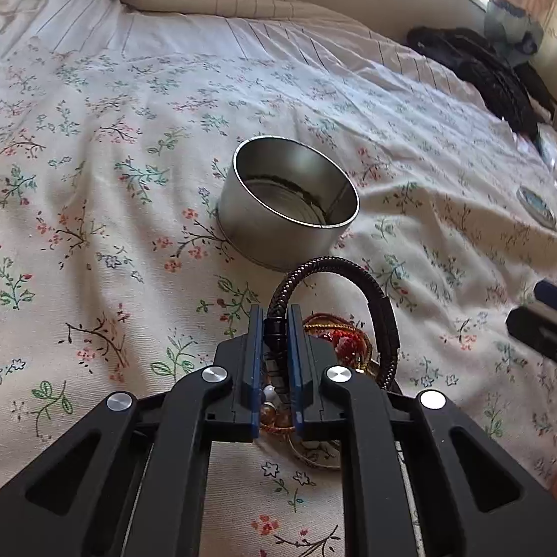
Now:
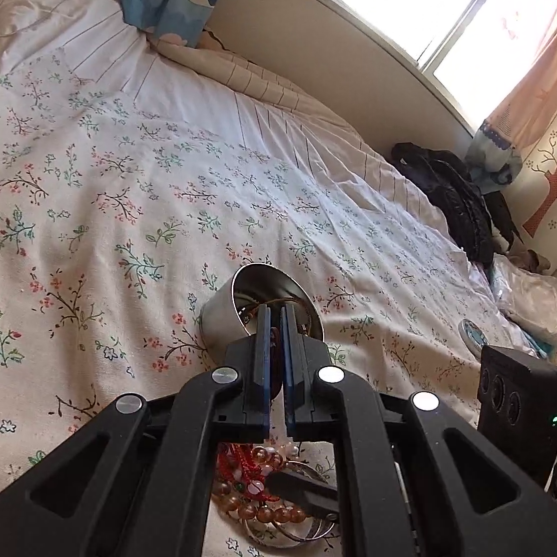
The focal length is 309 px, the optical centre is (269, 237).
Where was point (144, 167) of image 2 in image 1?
[139, 96]
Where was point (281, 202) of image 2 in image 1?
[294, 94]
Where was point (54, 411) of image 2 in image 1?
[64, 339]
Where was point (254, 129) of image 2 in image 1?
[252, 42]
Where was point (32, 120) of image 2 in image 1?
[23, 101]
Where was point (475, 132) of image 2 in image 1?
[486, 5]
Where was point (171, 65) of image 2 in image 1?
[153, 14]
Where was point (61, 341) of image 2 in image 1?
[71, 270]
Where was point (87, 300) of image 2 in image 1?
[88, 219]
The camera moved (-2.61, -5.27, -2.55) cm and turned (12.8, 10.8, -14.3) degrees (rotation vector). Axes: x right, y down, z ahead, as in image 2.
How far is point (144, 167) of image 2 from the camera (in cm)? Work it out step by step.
In image 1: (139, 96)
Lens distortion: too large to triangulate
Estimated depth ≈ 34.5 cm
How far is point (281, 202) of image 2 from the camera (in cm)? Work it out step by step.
In image 1: (294, 94)
Lens distortion: too large to triangulate
Estimated depth ≈ 48.5 cm
